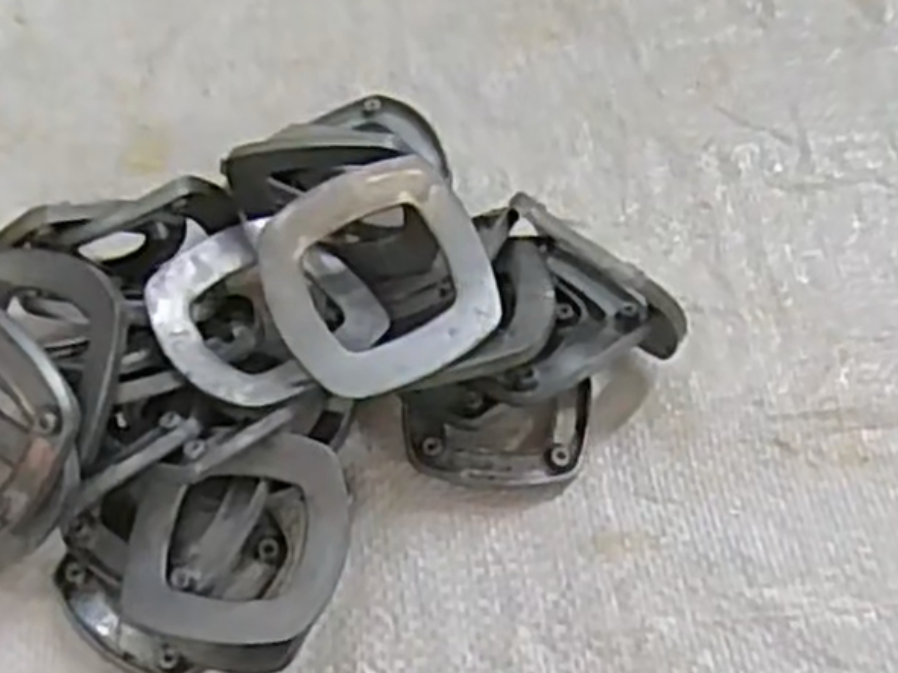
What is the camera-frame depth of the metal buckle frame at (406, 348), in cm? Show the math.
Edges: (276, 329), (476, 230)
Real span across the line of sight ≈ 6.1 cm
Apparent span = sqrt((476 - 276)^2 + (329 - 230)^2) = 223 px
Focal length ≈ 1110 px
Distance = focal length * real span / apparent span = 1110 * 6.1 / 223 = 30.4 cm
